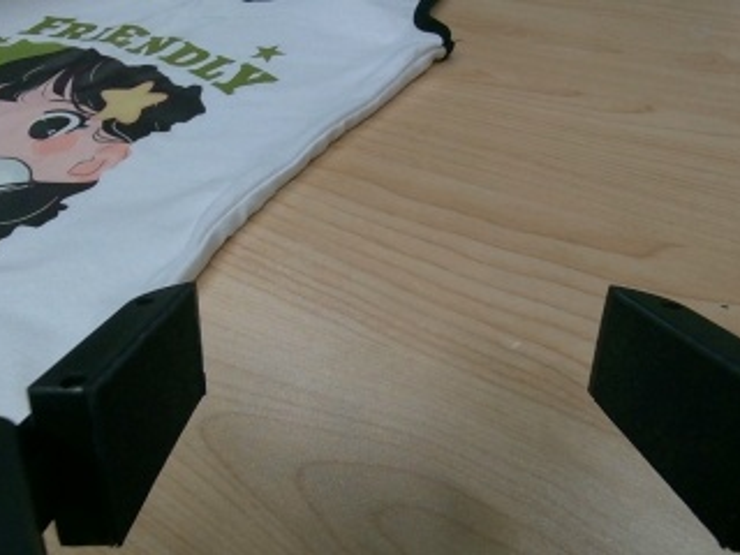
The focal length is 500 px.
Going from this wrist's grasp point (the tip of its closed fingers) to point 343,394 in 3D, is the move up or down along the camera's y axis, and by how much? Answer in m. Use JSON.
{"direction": "down", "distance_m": 0.024}

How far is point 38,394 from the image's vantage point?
0.198ft

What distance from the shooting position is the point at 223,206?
183mm

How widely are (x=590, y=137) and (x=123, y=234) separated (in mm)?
199

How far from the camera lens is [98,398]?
2.42 inches

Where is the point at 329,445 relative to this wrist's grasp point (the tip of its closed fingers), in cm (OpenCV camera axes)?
(-1.5, 3.5, 1.6)

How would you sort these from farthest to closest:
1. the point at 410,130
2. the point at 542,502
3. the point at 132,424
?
1. the point at 410,130
2. the point at 542,502
3. the point at 132,424

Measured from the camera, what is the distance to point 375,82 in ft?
0.81

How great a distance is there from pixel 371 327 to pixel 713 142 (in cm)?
18.2

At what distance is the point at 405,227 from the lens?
18.5 centimetres

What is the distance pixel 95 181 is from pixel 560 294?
18.1 centimetres

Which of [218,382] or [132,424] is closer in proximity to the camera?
[132,424]

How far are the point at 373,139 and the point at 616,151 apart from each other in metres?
0.10

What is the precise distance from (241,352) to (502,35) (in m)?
0.25

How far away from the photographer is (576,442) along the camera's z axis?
13.1 centimetres

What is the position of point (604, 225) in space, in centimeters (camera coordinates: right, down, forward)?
(8.6, -1.9, 18.7)

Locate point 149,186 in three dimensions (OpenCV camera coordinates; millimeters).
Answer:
(-88, -36, 196)

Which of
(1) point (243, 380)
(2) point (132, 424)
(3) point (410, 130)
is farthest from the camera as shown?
(3) point (410, 130)

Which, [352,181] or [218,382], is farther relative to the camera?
[352,181]

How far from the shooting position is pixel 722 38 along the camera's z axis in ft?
0.97

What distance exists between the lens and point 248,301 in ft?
0.53

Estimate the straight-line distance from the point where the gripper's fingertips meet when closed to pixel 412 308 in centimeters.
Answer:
4.8

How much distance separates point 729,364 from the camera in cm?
7.1

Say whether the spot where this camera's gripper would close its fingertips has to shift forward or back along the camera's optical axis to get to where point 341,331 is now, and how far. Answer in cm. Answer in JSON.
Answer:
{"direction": "forward", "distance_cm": 4.0}

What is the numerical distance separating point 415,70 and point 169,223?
15.0cm

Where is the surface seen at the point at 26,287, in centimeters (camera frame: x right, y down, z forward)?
(-11.2, 0.3, 15.8)

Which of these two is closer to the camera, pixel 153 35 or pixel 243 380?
pixel 243 380
